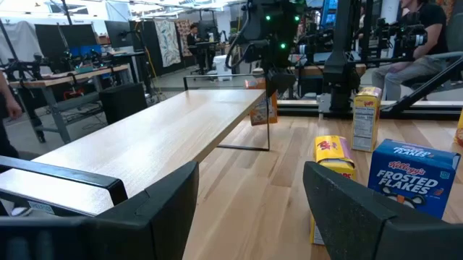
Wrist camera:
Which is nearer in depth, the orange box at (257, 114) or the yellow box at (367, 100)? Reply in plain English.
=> Between the orange box at (257, 114) and the yellow box at (367, 100), the one more in the foreground is the yellow box.
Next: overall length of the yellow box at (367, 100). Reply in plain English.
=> The estimate for the length of the yellow box at (367, 100) is 0.136 m.
